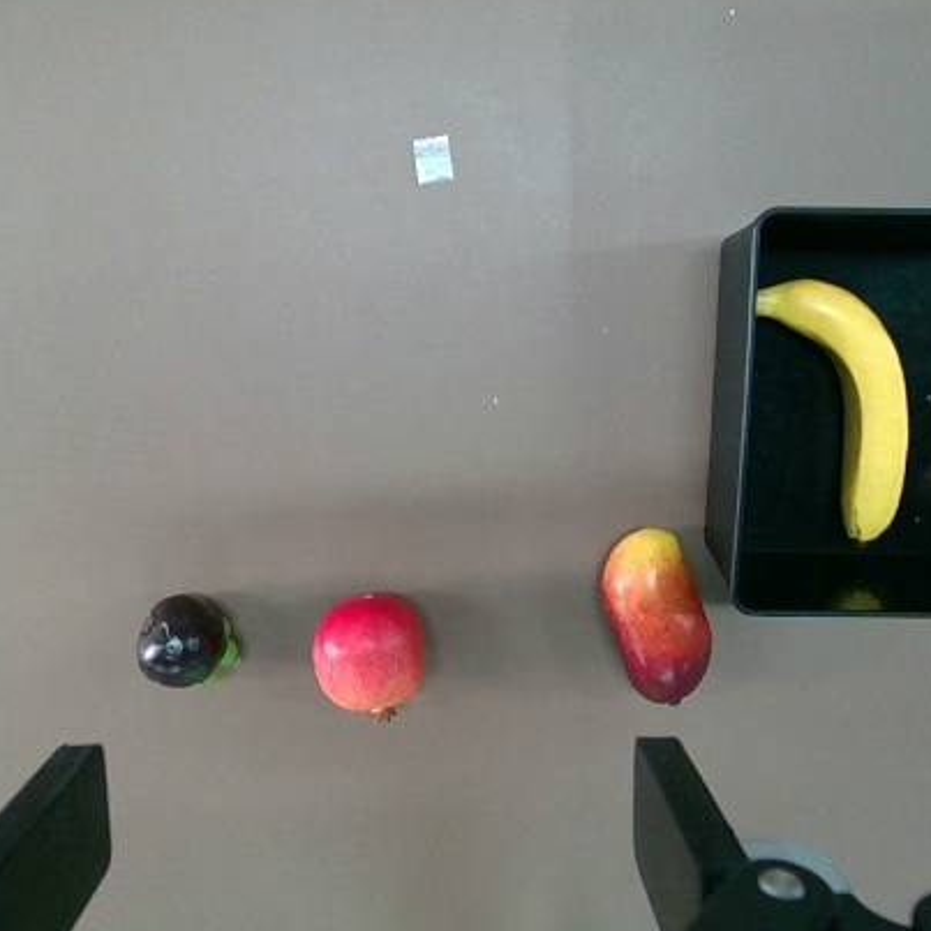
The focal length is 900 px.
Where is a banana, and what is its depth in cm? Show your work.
Position in the image: (823, 310)
Endpoints: (806, 281), (898, 505)
Span in the image = sqrt((898 - 806)^2 + (505 - 281)^2) = 242 px
True span: about 16.1 cm
Distance from the camera = focal length * true span / span in the image = 900 * 16.1 / 242 = 59.9 cm
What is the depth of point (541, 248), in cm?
60.5
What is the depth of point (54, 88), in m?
0.599
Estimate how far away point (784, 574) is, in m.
0.594
